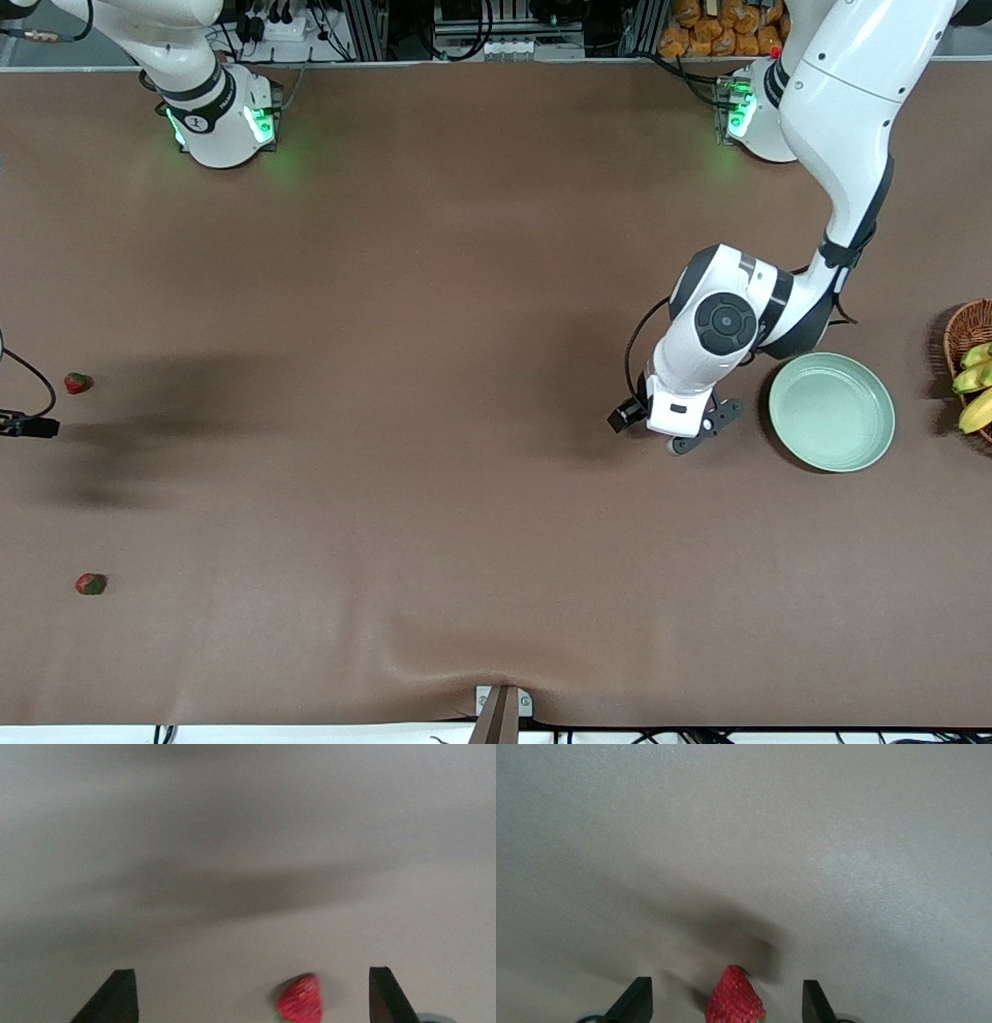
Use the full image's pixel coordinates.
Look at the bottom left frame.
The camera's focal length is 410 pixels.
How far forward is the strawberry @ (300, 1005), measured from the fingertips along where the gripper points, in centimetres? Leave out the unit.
10.2
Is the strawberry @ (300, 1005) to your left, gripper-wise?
no
